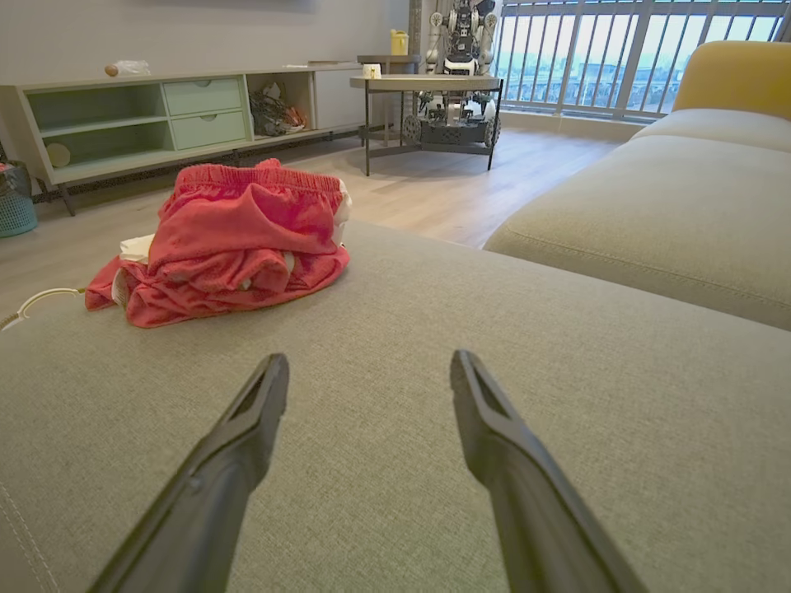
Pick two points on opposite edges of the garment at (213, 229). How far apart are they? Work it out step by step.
Real size ~ 12.0 cm
Edges: (202, 164), (228, 311)
Size in pixels = sqrt((228 - 202)**2 + (311 - 164)**2) = 149 px
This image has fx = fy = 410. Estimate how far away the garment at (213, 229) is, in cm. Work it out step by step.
Distance = focal length * real size / size in pixels = 410 * 12.0 / 149 = 33.0 cm
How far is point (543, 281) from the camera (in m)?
0.398
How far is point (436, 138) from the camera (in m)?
2.813
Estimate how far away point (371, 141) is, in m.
3.026
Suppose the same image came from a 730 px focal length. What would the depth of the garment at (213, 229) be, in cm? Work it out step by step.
Distance = focal length * real size / size in pixels = 730 * 12.0 / 149 = 58.8 cm
